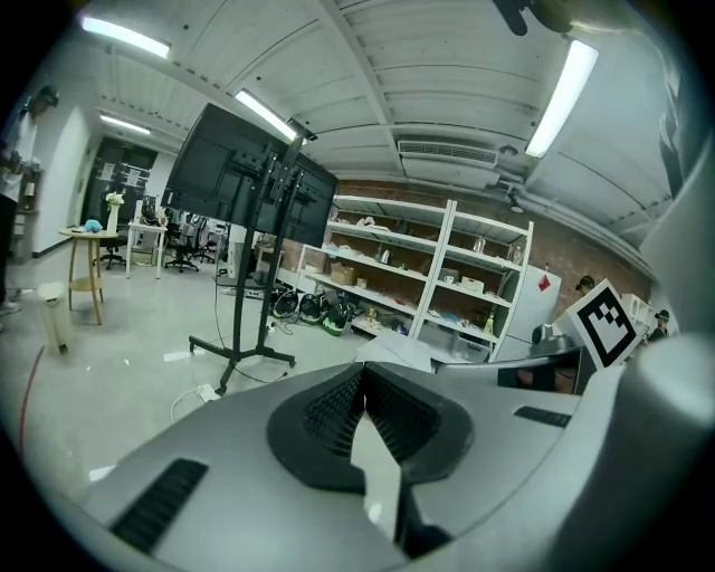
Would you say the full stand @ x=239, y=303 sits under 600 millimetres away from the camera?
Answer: no
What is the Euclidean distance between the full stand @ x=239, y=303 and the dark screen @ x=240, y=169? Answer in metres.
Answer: about 0.860 metres
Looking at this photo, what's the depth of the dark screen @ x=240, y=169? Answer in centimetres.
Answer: about 81.2 centimetres
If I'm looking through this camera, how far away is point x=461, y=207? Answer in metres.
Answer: about 2.306 metres
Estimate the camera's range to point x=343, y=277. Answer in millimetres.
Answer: about 2323 millimetres
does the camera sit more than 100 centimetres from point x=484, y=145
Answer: yes
